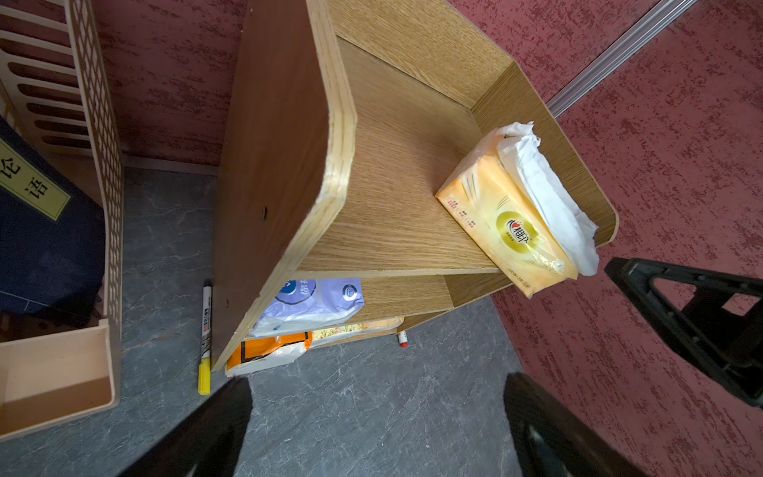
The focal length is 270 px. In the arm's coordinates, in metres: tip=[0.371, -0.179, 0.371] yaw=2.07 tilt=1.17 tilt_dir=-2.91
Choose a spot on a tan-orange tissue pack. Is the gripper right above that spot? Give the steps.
Tan-orange tissue pack: pixel (488, 204)
Going straight down, the gripper lands at: (229, 428)
Offset right in the picture ≈ 0.111 m
Offset up in the picture ≈ 0.138 m
Picture right, in the arm's axes = (cos(yaw), sin(yaw)) = (cos(2.07), sin(2.07)) = (-0.479, 0.878)
Picture up, in the arm's axes = (-sin(yaw), cos(yaw)) = (-0.878, -0.479)
Move = offset right * picture right + offset up * picture up = 0.111 * (-0.479, 0.878) + 0.138 * (-0.878, -0.479) = (-0.174, 0.031) m
Goal = tip + move = (0.371, -0.179) + (-0.174, 0.031) = (0.197, -0.148) m
Length of the move = sqrt((-0.174)^2 + 0.031^2) = 0.177 m
Lined up (within 0.02 m)? 0.177 >= 0.02, so no
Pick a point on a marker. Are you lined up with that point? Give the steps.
Marker: pixel (205, 366)
Going straight down, the gripper lands at: (229, 428)
Offset right in the picture ≈ -0.050 m
Offset up in the picture ≈ 0.061 m
Picture right, in the arm's axes = (cos(yaw), sin(yaw)) = (cos(2.07), sin(2.07)) = (-0.479, 0.878)
Picture up, in the arm's axes = (-sin(yaw), cos(yaw)) = (-0.878, -0.479)
Move = offset right * picture right + offset up * picture up = -0.050 * (-0.479, 0.878) + 0.061 * (-0.878, -0.479) = (-0.030, -0.073) m
Goal = tip + move = (0.371, -0.179) + (-0.030, -0.073) = (0.341, -0.252) m
Length of the move = sqrt((-0.030)^2 + (-0.073)^2) = 0.079 m
Lined up (within 0.02 m)? 0.079 >= 0.02, so no
